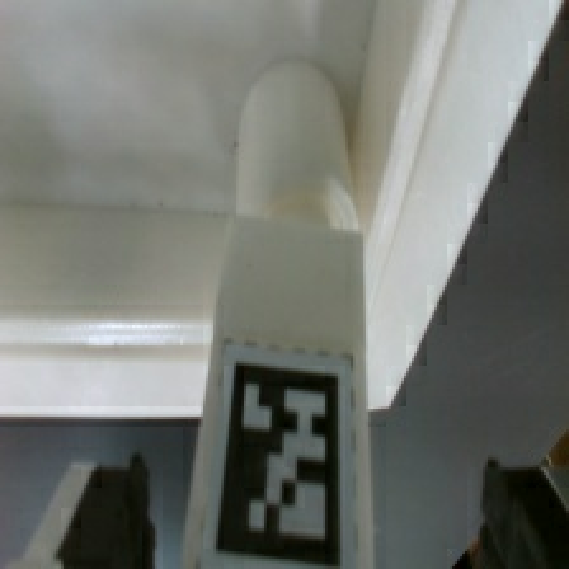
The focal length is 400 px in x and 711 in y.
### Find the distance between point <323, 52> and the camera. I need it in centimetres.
About 11.3 centimetres.

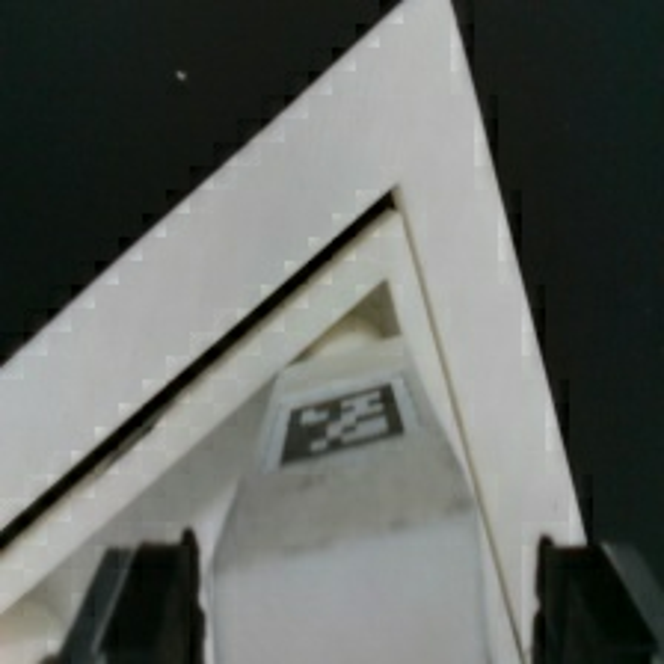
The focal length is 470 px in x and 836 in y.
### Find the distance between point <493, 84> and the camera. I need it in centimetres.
About 13.2 centimetres.

